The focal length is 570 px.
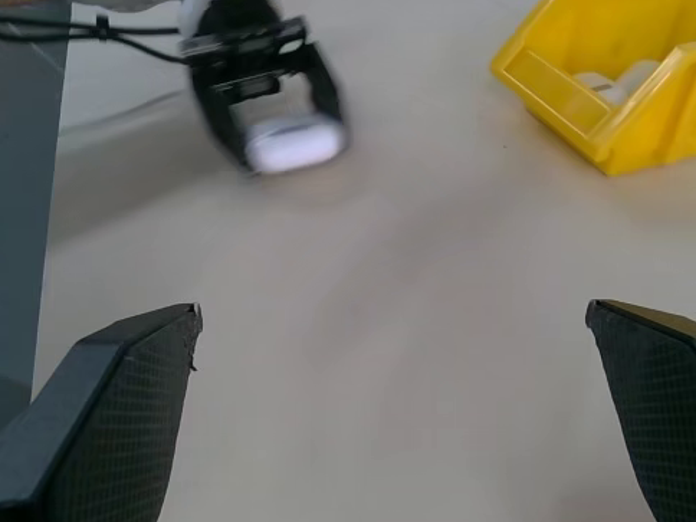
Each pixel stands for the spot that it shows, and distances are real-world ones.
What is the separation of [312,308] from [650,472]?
0.692 ft

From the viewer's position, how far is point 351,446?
0.734 ft

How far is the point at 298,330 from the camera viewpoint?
10.63 inches

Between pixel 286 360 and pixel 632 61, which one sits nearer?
pixel 286 360

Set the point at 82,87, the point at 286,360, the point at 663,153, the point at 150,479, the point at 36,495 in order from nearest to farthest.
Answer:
the point at 36,495 < the point at 150,479 < the point at 286,360 < the point at 663,153 < the point at 82,87

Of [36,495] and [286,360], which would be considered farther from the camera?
[286,360]

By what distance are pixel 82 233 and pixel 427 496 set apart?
248mm

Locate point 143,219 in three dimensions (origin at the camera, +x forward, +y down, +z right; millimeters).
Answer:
(344, -25, -122)

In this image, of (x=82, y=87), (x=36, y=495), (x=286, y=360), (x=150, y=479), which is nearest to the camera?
(x=36, y=495)

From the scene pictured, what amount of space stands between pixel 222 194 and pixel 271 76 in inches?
3.20

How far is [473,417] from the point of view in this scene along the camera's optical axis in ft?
0.754

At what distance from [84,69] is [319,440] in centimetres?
42.0

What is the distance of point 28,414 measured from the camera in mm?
62

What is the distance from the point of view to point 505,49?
1.271ft

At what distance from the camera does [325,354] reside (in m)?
0.258

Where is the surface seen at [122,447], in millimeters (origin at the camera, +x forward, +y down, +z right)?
(69, 23, -27)

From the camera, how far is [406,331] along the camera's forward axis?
0.265 meters

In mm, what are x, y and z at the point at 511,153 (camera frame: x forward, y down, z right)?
(378, -72, 109)

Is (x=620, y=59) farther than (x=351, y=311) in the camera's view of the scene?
Yes

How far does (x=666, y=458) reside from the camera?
0.075 m

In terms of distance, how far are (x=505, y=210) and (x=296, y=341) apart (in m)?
0.151

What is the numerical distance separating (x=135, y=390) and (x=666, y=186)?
1.181ft

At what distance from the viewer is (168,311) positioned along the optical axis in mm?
95
